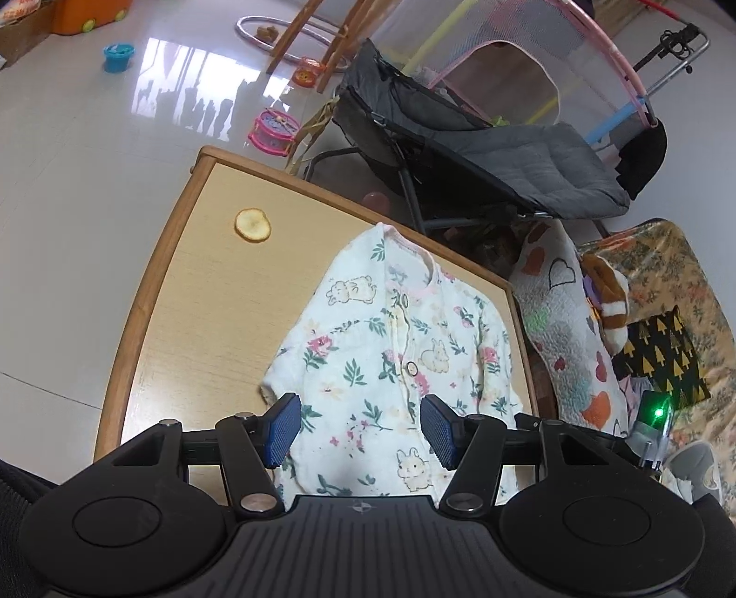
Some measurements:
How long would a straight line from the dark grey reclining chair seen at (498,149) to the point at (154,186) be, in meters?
about 1.061 m
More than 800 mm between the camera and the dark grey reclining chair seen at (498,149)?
yes
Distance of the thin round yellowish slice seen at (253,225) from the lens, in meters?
about 0.328 m
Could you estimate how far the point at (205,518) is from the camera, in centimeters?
about 5.0 cm
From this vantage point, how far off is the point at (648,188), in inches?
about 49.0 in
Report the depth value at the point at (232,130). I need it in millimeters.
about 1094 mm
